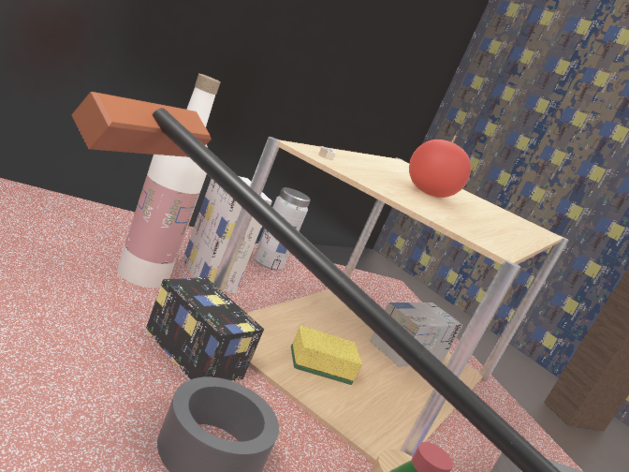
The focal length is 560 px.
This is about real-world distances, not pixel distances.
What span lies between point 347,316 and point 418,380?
174 mm

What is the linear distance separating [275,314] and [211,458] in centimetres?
38.8

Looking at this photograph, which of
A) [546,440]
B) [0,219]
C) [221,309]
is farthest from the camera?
[546,440]

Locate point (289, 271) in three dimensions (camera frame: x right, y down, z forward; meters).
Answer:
(-0.048, 0.067, 1.071)

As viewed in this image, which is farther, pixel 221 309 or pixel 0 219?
pixel 0 219

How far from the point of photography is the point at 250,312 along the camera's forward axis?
834mm

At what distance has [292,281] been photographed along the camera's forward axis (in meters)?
1.03

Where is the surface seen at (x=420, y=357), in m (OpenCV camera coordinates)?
(0.051, 0.059, 0.274)

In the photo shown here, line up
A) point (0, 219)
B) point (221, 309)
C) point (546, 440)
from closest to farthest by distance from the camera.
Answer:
point (221, 309), point (0, 219), point (546, 440)

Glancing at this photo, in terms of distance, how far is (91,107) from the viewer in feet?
1.04

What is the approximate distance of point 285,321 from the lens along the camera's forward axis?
853mm

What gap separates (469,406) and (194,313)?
0.42 metres

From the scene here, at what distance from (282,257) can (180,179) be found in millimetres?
334

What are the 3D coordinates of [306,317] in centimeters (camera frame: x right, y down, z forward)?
(-1.3, 13.1, 89.4)

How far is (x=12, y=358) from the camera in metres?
0.55

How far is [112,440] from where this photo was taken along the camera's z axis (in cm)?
50.4

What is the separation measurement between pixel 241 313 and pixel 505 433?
0.45 meters

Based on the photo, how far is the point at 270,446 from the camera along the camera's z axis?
0.51 m

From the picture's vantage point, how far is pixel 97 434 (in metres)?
0.50

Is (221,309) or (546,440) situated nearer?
(221,309)

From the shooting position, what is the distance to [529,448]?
25.5 cm

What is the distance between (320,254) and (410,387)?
57.6cm
